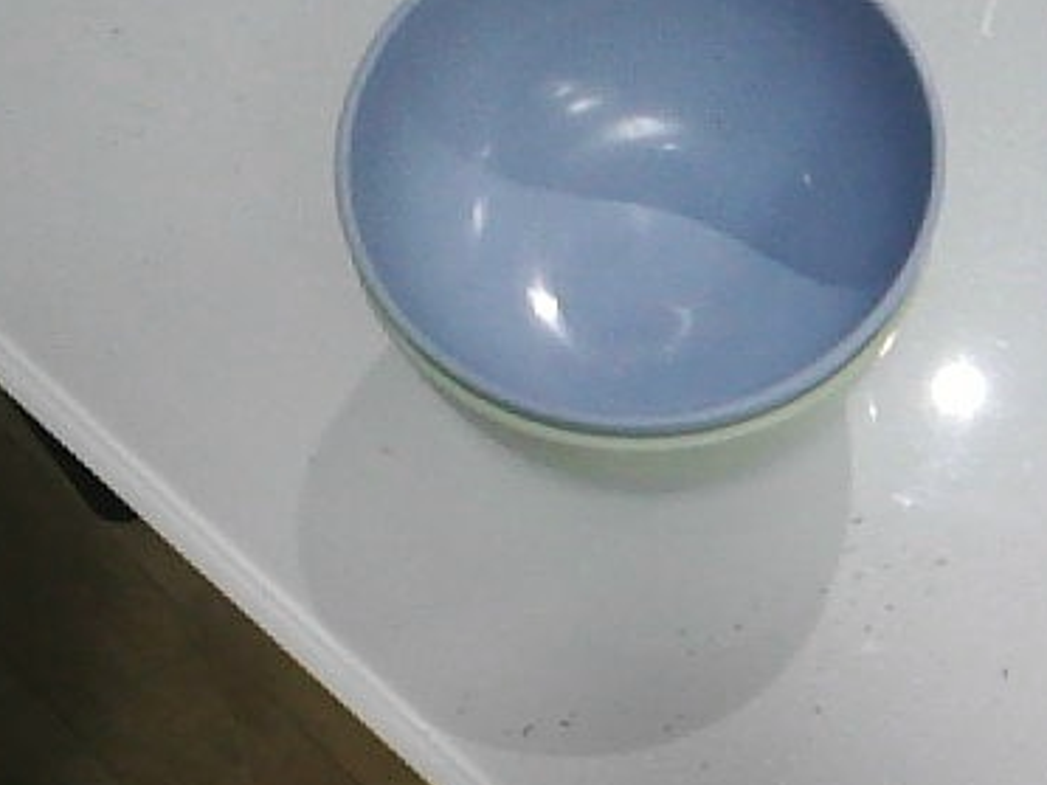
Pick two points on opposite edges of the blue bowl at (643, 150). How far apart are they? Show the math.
Physical span ~ 13.2 cm
Edges: (339, 182), (938, 182)
Apparent span = 938 - 339 = 599 px
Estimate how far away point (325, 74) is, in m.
0.410
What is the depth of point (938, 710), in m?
0.333
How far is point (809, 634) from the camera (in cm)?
34.0
